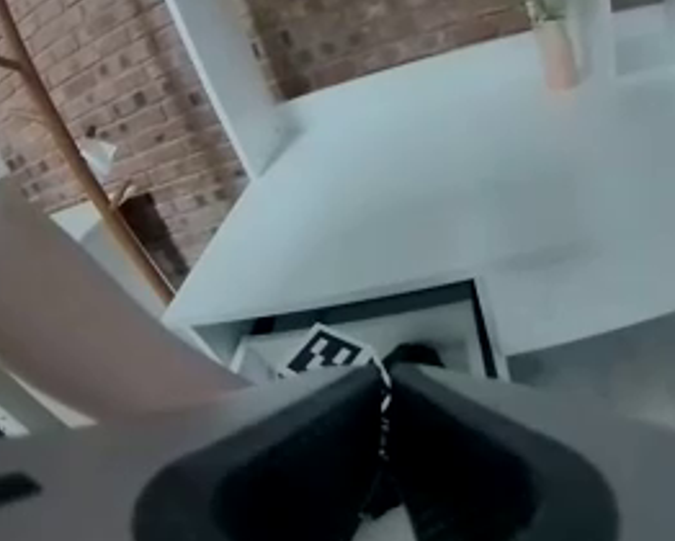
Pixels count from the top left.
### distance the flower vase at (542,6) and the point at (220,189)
39.1 in.

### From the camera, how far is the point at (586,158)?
17.5 in.

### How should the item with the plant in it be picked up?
Grip it gently around its body and keep it upright so that it doesn't tip over.

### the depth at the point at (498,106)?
24.9 in.

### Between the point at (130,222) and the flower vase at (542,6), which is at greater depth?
The point at (130,222).

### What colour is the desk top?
The desk top is white, with a slightly bluish tint in this light.

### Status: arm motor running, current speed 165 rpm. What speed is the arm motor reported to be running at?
165 rpm

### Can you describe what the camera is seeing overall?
The view looks over dark gripper fingers at a pale desk with an open compartment at its front, which holds a card with a black and white pattern. A small vase with greenery stands towards the back of the desk. Behind it is a brick wall, with a wooden pole on the left.

